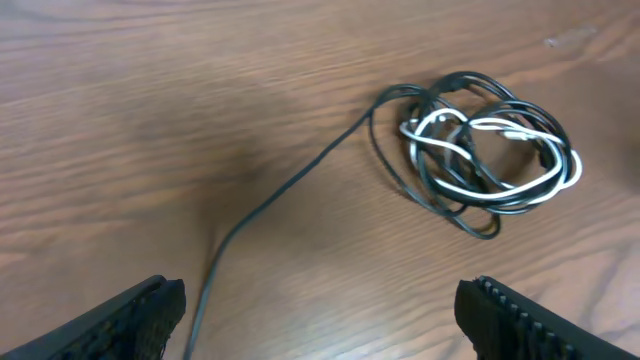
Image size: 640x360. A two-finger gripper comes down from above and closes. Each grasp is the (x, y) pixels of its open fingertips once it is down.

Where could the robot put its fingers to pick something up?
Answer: [[413, 79], [477, 146]]

